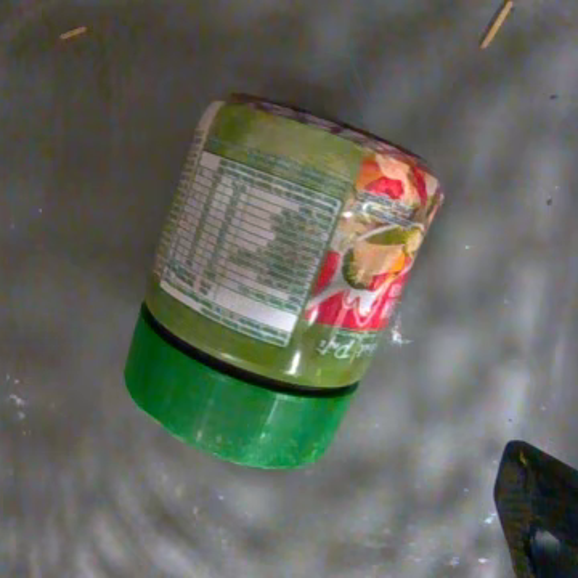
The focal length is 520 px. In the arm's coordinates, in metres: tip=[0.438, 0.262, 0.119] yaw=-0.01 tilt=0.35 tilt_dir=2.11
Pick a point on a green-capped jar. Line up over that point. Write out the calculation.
Green-capped jar: pixel (305, 206)
Going straight down, the gripper lands at: (269, 409)
Offset right in the image ≈ 0.008 m
Offset up in the image ≈ 0.048 m
Image right, in the arm's axes = (cos(yaw), sin(yaw)) = (cos(-0.01), sin(-0.01)) = (1.000, -0.010)
Image up, in the arm's axes = (-sin(yaw), cos(yaw)) = (0.010, 1.000)
Move = offset right × image right + offset up × image up = 0.008 × (1.000, -0.010) + 0.048 × (0.010, 1.000) = (0.008, 0.048) m
New position = tip + move = (0.438, 0.262) + (0.008, 0.048) = (0.446, 0.310) m
Distance to move = √(0.008² + 0.048²) = 0.049 m
Lined up to begin with (within 0.02 m)? 0.049 ≥ 0.02, so no
